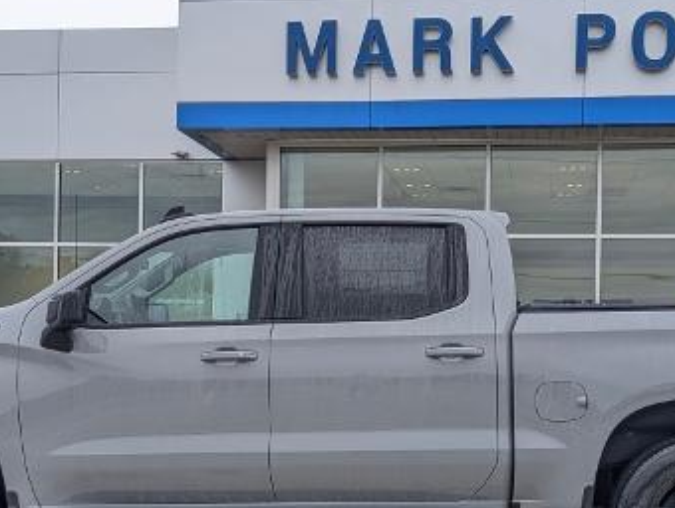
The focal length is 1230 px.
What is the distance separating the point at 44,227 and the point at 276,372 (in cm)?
1350

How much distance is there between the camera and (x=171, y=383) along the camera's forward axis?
20.3 ft

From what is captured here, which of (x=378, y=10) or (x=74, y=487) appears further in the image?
(x=378, y=10)

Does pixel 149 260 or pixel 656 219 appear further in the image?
pixel 656 219

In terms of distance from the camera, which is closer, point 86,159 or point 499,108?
point 499,108

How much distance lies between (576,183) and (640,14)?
7.47ft

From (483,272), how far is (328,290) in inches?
31.8

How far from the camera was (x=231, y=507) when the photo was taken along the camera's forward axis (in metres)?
6.19

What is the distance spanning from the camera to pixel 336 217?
658cm

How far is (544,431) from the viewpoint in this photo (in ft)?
20.3

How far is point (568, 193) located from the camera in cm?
1535

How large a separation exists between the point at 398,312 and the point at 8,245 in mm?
13910

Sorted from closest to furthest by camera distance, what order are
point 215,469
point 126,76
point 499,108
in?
point 215,469
point 499,108
point 126,76

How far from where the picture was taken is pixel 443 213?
656 cm

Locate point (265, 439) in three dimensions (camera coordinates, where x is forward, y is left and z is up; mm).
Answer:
(6170, 365, -934)

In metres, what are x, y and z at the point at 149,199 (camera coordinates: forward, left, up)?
(18.75, 2.84, 0.82)

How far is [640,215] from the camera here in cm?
1520

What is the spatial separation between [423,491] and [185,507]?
1209 mm

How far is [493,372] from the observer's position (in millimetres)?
6173

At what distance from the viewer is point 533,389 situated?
6.18 m

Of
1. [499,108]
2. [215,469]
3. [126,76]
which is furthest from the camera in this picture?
[126,76]

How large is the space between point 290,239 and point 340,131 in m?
8.44

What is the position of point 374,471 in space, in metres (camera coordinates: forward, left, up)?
(6.14, -0.18, -1.09)
